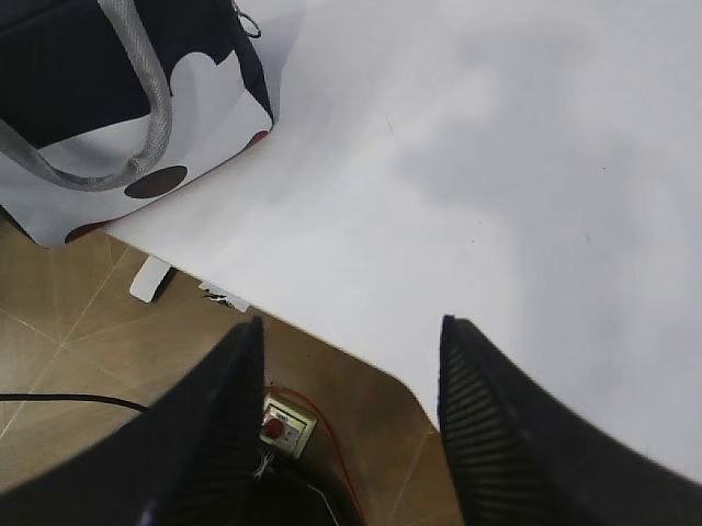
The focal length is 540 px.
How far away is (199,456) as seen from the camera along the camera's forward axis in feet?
0.24

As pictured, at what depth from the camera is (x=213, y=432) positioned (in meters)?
0.08

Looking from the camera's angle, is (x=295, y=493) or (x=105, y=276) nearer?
(x=295, y=493)

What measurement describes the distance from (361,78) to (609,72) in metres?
0.23

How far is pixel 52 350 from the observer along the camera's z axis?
1300 mm

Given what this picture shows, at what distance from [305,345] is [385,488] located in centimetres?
35.6

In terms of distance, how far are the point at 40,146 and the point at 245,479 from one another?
14.07 inches

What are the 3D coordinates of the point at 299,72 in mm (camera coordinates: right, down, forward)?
(-53, -169, 538)

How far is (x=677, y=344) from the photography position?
415 millimetres

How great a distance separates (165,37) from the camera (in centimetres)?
35.4

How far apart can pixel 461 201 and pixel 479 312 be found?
0.10m

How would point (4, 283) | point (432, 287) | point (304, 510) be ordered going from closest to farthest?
point (432, 287)
point (304, 510)
point (4, 283)

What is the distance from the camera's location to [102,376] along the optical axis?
126.9cm

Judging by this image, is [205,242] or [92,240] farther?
[92,240]

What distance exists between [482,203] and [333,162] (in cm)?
14.0

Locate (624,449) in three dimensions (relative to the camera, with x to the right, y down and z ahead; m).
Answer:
(0.036, 0.028, 0.072)

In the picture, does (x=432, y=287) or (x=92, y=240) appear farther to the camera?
(x=92, y=240)

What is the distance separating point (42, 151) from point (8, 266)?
3.929 ft

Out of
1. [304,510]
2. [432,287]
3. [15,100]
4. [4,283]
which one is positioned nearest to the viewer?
[15,100]

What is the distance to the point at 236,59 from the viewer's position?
16.75 inches

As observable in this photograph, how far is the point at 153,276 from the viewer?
1.33 metres

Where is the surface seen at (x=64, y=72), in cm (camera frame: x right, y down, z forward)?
(-18.1, -10.7, 34.0)

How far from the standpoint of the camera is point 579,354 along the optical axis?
419 millimetres
